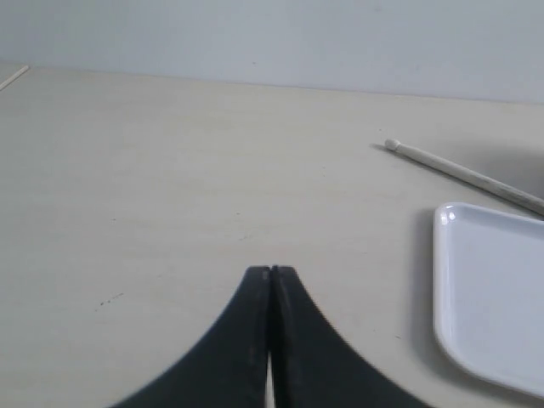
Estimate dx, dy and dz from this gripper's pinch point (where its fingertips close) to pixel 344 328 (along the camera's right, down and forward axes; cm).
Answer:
(5.2, 7.1, 18.1)

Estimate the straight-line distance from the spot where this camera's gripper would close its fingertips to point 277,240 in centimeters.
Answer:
25.2

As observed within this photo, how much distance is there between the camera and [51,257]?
339 millimetres

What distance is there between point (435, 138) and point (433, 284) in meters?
0.272

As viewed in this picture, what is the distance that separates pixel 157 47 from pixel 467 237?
50.8 centimetres

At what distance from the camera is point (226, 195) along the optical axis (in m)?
0.423

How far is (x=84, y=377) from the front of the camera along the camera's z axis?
26.0 centimetres

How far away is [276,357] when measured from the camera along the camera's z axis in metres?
0.093

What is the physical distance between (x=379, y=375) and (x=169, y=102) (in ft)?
1.871

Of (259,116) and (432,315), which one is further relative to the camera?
(259,116)

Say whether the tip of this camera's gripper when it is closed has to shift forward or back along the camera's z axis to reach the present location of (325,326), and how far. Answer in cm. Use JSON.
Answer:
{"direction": "back", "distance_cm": 3.5}

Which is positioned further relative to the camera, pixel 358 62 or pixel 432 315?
pixel 358 62

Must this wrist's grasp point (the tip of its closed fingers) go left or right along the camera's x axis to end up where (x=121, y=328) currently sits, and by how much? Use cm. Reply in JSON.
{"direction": "left", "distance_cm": 10.3}

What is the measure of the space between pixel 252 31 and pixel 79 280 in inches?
17.70

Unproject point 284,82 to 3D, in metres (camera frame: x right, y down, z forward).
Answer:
(0.024, -0.165, 0.680)

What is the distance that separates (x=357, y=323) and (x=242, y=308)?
23.8 centimetres

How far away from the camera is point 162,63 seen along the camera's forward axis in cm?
66.1

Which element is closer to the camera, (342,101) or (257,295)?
(257,295)

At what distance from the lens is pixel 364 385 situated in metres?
0.064

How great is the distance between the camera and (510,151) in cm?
53.5

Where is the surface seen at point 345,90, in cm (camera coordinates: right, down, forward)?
(12.4, -15.3, 68.2)

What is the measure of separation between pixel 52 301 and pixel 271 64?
477 millimetres

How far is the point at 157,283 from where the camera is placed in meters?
0.323

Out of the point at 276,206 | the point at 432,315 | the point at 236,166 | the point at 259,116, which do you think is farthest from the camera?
the point at 259,116

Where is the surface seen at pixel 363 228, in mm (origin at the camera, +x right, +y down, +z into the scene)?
(89, 41, 394)

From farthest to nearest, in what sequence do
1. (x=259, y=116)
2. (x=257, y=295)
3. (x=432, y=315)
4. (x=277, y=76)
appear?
1. (x=277, y=76)
2. (x=259, y=116)
3. (x=432, y=315)
4. (x=257, y=295)

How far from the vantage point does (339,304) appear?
1.043ft
